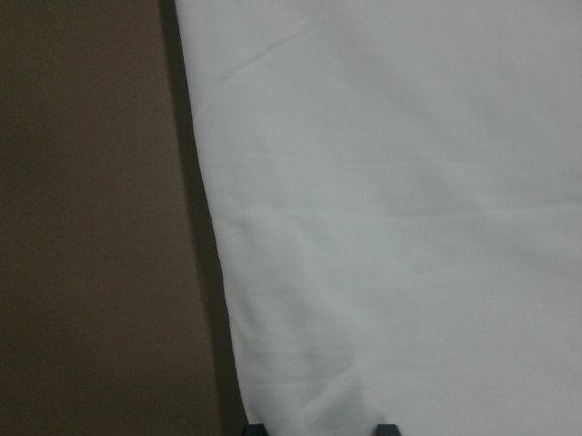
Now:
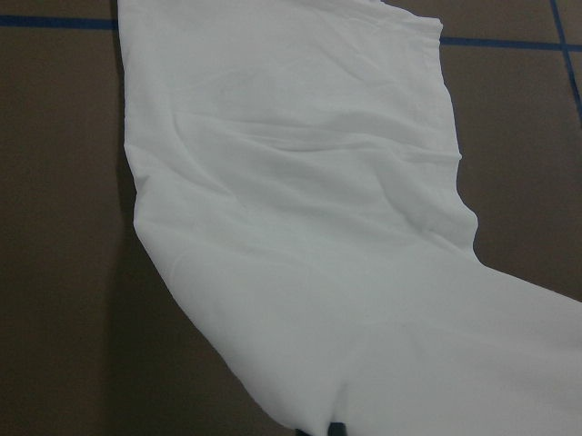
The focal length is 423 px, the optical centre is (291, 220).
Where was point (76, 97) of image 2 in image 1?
[90, 20]
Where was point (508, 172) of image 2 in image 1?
out of view
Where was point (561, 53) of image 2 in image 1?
out of view
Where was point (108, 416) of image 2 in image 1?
out of view
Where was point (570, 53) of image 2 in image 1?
out of view
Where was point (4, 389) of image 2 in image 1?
out of view
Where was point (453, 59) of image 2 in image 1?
out of view
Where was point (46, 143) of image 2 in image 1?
[28, 101]
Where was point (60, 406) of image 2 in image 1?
out of view
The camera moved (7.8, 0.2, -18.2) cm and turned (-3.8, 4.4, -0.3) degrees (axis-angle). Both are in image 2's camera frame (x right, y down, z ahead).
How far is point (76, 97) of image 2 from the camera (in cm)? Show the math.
In image 1: (90, 20)
Lens distortion: small
With the camera's turn undone = (90, 20) rotated by (3.8, -4.4, 0.3) degrees = (42, -26)
Shift in y = -26 - 97 = -123 px
Pixels from centre = -26 - 220 = -246 px
Depth = (focal length * move down - pixels from centre * move ahead) / shift = (423 * 0.2 - (-246) * (-18.2)) / (-123) = (84.6 - 4477.2) / (-123) = -4392.6 / (-123) = 35.7 cm
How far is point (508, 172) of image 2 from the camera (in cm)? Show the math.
In image 1: out of view, so can't triangulate
Estimated depth ≈ 48.1 cm
